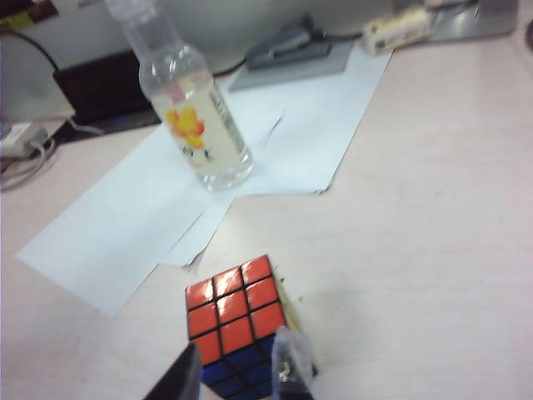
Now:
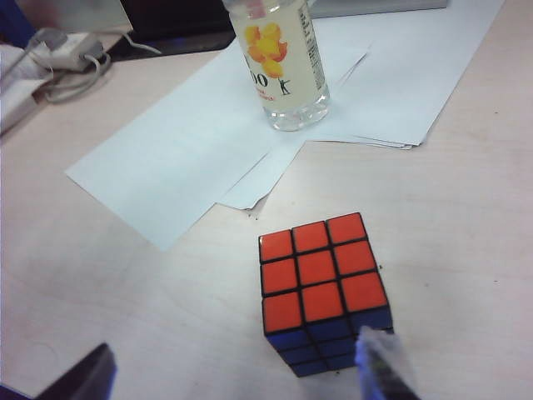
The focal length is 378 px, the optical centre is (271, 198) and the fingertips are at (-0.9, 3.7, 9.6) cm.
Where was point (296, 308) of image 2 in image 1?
[215, 344]
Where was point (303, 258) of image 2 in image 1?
[222, 300]
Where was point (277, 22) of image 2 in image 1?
[192, 104]
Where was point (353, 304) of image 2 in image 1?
[260, 332]
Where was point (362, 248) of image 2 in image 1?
[268, 284]
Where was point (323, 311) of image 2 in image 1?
[237, 342]
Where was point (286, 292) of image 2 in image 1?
[208, 332]
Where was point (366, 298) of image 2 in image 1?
[271, 325]
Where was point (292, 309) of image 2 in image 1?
[213, 346]
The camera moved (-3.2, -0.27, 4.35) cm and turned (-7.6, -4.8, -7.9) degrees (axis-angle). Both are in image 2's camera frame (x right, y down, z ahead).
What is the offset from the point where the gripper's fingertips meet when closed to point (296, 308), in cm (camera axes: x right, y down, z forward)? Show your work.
Match in image 1: (215, 344)
Lens distortion: small
Corrected for the turn = (215, 344) rotated by (7.6, 4.8, 7.9) degrees = (233, 281)
Parallax in x = 233 - 296 = -63 px
Pixels from centre = 233 - 271 = -38 px
Depth = (focal length · move right - pixels from centre · move ahead) / parallax = (378 · (-3.2) - (-38) · 4.35) / (-63) = (-1209.6 - (-165.3)) / (-63) = -1044.3 / (-63) = 16.6 cm
Right of the camera = (x - centre x) · depth / focal length = (296 - 271) · 16.6 / 378 = 1.1 cm
Down from the camera = (y - centre y) · depth / focal length = (308 - 198) · 16.6 / 378 = 4.8 cm
Offset = (right, down, depth) - fingertips = (1.1, 4.8, 16.6) - (-0.9, 3.7, 9.6) = (2.0, 1.1, 7.0) cm
Between the fingers? no
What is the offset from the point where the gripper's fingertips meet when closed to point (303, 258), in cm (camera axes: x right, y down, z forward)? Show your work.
Match in image 1: (222, 300)
Lens distortion: small
Corrected for the turn = (222, 300) rotated by (7.6, 4.8, 7.9) degrees = (245, 242)
Parallax in x = 245 - 303 = -58 px
Pixels from centre = 245 - 271 = -26 px
Depth = (focal length · move right - pixels from centre · move ahead) / parallax = (378 · (-3.2) - (-26) · 4.35) / (-58) = (-1209.6 - (-113.1)) / (-58) = -1096.5 / (-58) = 18.9 cm
Right of the camera = (x - centre x) · depth / focal length = (303 - 271) · 18.9 / 378 = 1.6 cm
Down from the camera = (y - centre y) · depth / focal length = (258 - 198) · 18.9 / 378 = 3.0 cm
Offset = (right, down, depth) - fingertips = (1.6, 3.0, 18.9) - (-0.9, 3.7, 9.6) = (2.5, -0.7, 9.3) cm
Between the fingers? no
